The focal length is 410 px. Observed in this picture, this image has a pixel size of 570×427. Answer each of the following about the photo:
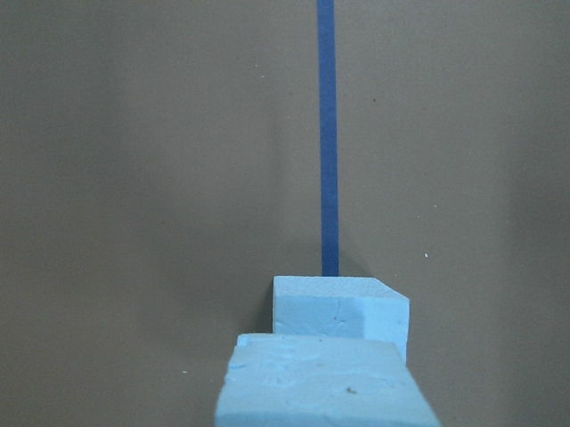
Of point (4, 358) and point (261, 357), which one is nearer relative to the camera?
point (261, 357)

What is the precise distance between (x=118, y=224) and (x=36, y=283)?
5.5 centimetres

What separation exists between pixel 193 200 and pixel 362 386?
15.1 cm

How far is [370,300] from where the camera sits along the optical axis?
0.559 feet

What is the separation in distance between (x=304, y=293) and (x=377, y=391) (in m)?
0.069

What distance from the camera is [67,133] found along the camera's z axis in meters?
0.230

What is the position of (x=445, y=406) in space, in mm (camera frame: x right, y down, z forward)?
(94, 113, 242)

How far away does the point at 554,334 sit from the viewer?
24.6 centimetres

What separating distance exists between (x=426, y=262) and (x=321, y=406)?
0.157 metres

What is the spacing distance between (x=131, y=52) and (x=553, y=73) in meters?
0.247

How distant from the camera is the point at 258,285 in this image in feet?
0.776

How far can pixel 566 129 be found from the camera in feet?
0.809

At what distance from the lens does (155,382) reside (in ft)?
0.765

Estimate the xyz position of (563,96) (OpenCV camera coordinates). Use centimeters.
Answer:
(16.7, -7.1, 24.6)

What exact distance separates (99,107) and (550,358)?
0.301 meters

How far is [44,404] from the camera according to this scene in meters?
0.230

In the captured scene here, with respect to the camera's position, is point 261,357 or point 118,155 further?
point 118,155

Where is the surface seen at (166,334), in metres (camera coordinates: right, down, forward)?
(-0.067, 0.068, 0.234)

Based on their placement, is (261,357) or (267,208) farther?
(267,208)

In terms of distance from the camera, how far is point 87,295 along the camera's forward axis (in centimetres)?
23.1

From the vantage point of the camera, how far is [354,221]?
239 mm
